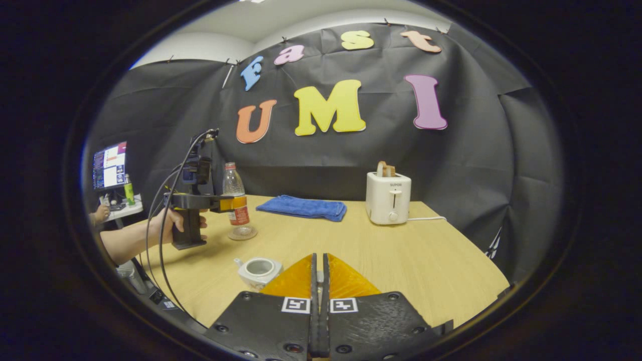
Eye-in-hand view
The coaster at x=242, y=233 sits 39 cm from the camera.
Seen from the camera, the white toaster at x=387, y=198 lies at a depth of 43 cm.
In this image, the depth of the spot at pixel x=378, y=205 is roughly 45 cm.
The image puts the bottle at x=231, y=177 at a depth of 38 cm.
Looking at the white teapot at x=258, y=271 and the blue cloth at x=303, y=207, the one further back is the blue cloth.
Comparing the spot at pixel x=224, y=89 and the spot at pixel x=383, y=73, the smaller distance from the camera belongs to the spot at pixel x=383, y=73.
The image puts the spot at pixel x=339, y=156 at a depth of 70 cm.
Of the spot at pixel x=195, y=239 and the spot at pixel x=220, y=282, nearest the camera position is the spot at pixel x=220, y=282.
